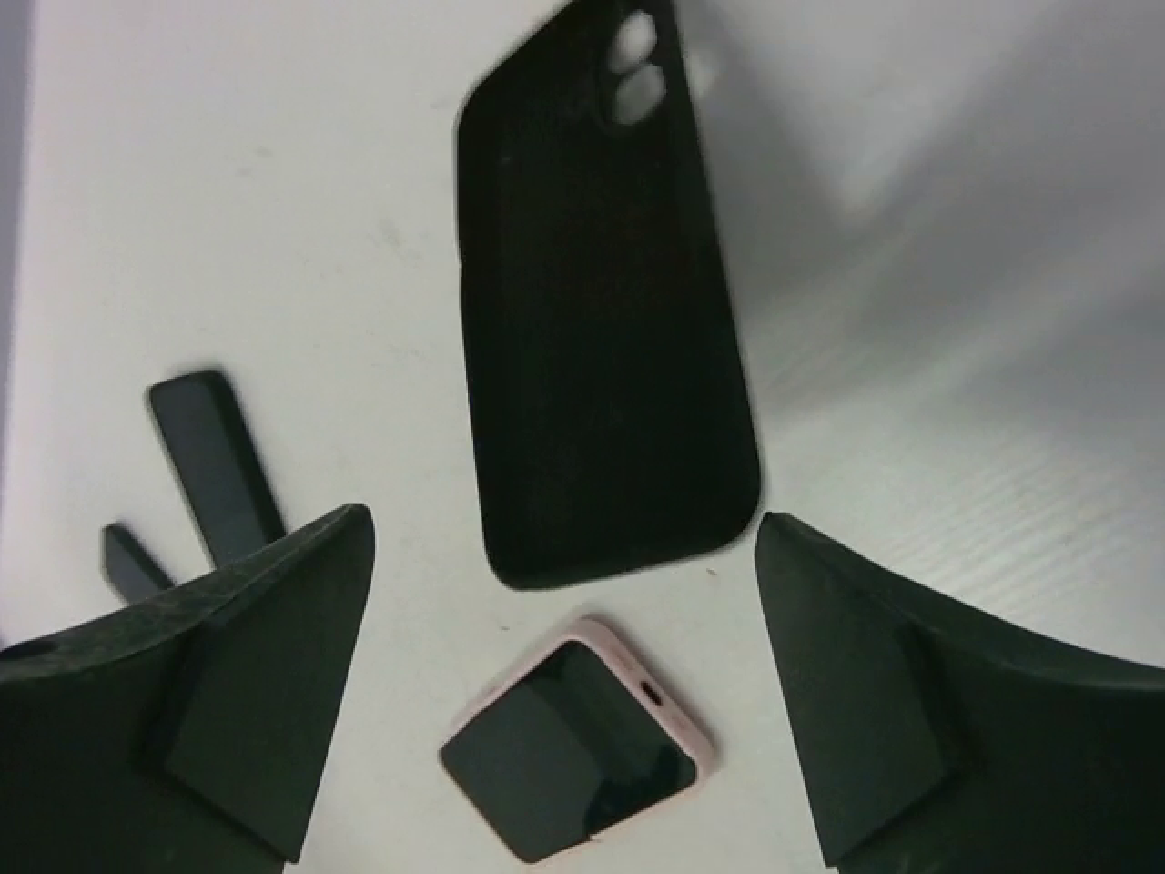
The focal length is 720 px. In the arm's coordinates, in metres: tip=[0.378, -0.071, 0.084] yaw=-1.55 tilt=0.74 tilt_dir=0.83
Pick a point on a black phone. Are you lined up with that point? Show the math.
Black phone: at (215, 456)
Spot straight below the gripper: (720, 410)
Gap right in the picture ≈ -0.275 m
Gap up in the picture ≈ -0.081 m
Picture right, in the arm's axes = (cos(yaw), sin(yaw)) = (cos(-1.55), sin(-1.55)) = (0.021, -1.000)
Picture up, in the arm's axes = (-sin(yaw), cos(yaw)) = (1.000, 0.021)
Move = gap right × picture right + gap up × picture up = -0.275 × (0.021, -1.000) + (-0.081) × (1.000, 0.021) = (-0.087, 0.273) m
New position = tip + move = (0.378, -0.071) + (-0.087, 0.273) = (0.291, 0.202) m
Length of the move = √((-0.087)² + 0.273²) = 0.287 m
Lined up (within 0.02 m)? 0.287 ≥ 0.02, so no
